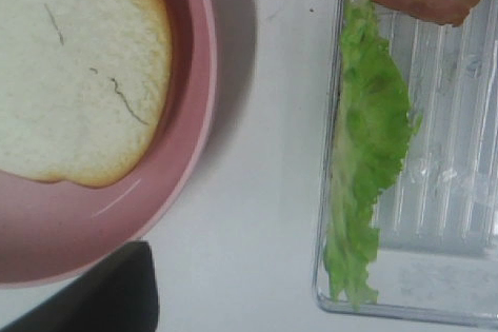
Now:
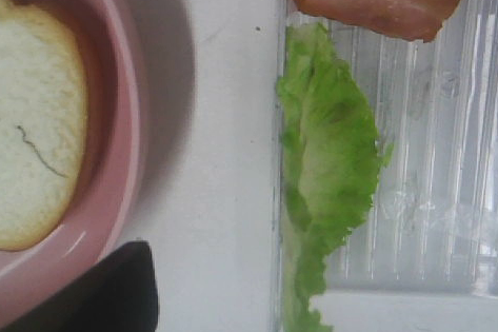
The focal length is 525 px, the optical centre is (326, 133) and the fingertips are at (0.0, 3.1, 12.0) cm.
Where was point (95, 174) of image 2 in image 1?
[167, 128]
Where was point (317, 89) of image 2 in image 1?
[362, 58]
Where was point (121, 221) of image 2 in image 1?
[191, 168]
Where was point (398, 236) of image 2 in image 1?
[422, 199]
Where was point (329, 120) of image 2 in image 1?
[369, 89]
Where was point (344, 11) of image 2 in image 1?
out of view
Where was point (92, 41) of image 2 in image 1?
[175, 12]
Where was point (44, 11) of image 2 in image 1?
out of view
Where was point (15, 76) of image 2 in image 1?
[113, 36]
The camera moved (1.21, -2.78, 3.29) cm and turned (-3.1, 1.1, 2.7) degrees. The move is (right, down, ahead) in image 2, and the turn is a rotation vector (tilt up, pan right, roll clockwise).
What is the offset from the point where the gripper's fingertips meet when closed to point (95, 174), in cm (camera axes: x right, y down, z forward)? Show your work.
In image 1: (167, 128)
Lens distortion: small
With the camera's turn undone = (167, 128) rotated by (3.1, -1.1, -2.7) degrees = (155, 107)
Parallax in y = 107 − 174 = -67 px
Pixels from centre = 107 − 133 = -26 px
Depth = (focal length × move down − pixels from centre × move ahead) / parallax = (525 × (-2.78) − (-26) × 3.29) / (-67) = (-1459.5 − (-85.54)) / (-67) = -1373.96 / (-67) = 20.5 cm
Right of the camera = (x − centre x) × depth / focal length = (95 − 326) × 20.5 / 525 = -9.0 cm
Down from the camera = (y − centre y) × depth / focal length = (174 − 133) × 20.5 / 525 = 1.6 cm
From the fingertips = (right, down, depth) − fingertips = (-9.0, 1.6, 20.5) − (0.0, 3.1, 12.0) = (-9.0, -1.5, 8.5) cm
Between the fingers? no
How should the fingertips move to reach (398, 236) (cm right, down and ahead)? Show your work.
In image 1: (422, 199)
Lens distortion: small
With the camera's turn undone = (422, 199) rotated by (3.1, -1.1, -2.7) degrees = (413, 166)
Parallax in y = 166 − 236 = -70 px
Pixels from centre = 166 − 133 = 33 px
Depth = (focal length × move down − pixels from centre × move ahead) / parallax = (525 × (-2.78) − 33 × 3.29) / (-70) = (-1459.5 − 108.57) / (-70) = -1568.07 / (-70) = 22.4 cm
Right of the camera = (x − centre x) × depth / focal length = (398 − 326) × 22.4 / 525 = 3.1 cm
Down from the camera = (y − centre y) × depth / focal length = (236 − 133) × 22.4 / 525 = 4.4 cm
From the fingertips = (right, down, depth) − fingertips = (3.1, 4.4, 22.4) − (0.0, 3.1, 12.0) = (3.1, 1.3, 10.4) cm
Between the fingers? no
